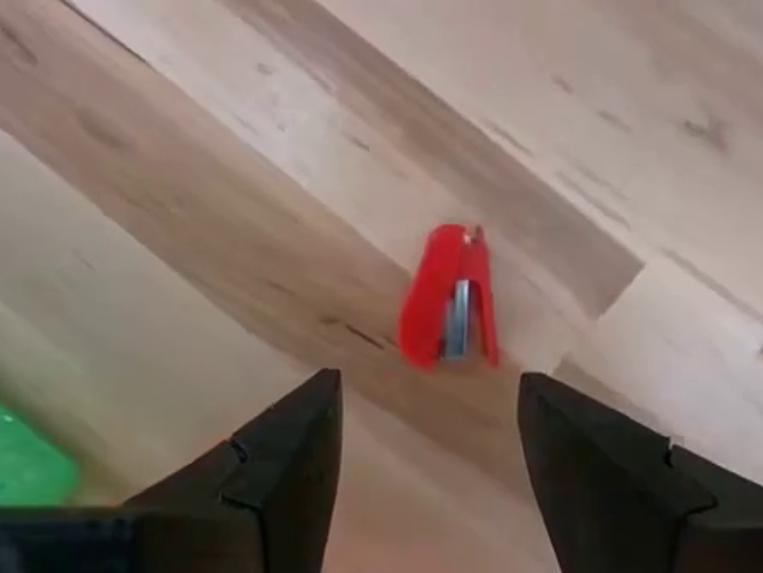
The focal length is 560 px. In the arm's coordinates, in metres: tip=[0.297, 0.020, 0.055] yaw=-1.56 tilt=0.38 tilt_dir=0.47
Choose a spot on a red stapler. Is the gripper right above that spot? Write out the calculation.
Red stapler: pixel (449, 298)
Where the gripper would land: (454, 374)
Error right in the image ≈ -0.001 m
Error up in the image ≈ 0.022 m
Image right, in the arm's axes = (cos(yaw), sin(yaw)) = (cos(-1.56), sin(-1.56)) = (0.011, -1.000)
Image up, in the arm's axes = (-sin(yaw), cos(yaw)) = (1.000, 0.011)
Move = error right × image right + error up × image up = -0.001 × (0.011, -1.000) + 0.022 × (1.000, 0.011) = (0.022, 0.001) m
Goal = tip + move = (0.297, 0.020) + (0.022, 0.001) = (0.319, 0.021) m
Length of the move = √(0.022² + 0.001²) = 0.022 m
Lined up (within 0.02 m)? 0.022 ≥ 0.02, so no
